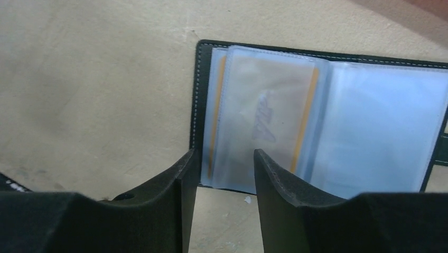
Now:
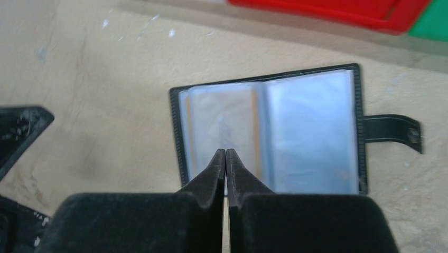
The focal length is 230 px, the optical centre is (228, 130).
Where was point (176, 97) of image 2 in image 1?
[207, 55]
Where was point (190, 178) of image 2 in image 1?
[201, 163]
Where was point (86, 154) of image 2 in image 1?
[61, 104]
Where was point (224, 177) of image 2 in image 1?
on the gripper
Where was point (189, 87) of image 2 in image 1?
[228, 45]
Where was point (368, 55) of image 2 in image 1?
out of view
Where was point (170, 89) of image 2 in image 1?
[200, 41]
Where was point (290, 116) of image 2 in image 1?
[355, 113]
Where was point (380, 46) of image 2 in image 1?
out of view
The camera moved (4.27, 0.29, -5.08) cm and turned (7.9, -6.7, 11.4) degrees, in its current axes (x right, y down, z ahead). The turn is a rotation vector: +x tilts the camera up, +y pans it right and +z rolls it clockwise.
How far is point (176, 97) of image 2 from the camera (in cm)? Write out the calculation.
In image 1: (207, 55)
Lens distortion: small
Corrected for the turn = (207, 55) rotated by (-7.9, 6.7, -11.4) degrees = (223, 92)
Disparity in x = 223 - 176 = 47 px
Pixels from centre = 223 - 228 = -5 px
Depth = (focal length * move right - pixels from centre * move ahead) / disparity = (230 * 4.27 - (-5) * (-5.08)) / 47 = (982.1 - 25.4) / 47 = 956.7 / 47 = 20.4 cm
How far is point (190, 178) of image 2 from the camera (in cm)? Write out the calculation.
In image 1: (201, 163)
Lens distortion: small
Corrected for the turn = (201, 163) rotated by (-7.9, 6.7, -11.4) degrees = (238, 198)
Disparity in x = 238 - 190 = 48 px
Pixels from centre = 238 - 228 = 10 px
Depth = (focal length * move right - pixels from centre * move ahead) / disparity = (230 * 4.27 - 10 * (-5.08)) / 48 = (982.1 - (-50.8)) / 48 = 1032.9 / 48 = 21.5 cm
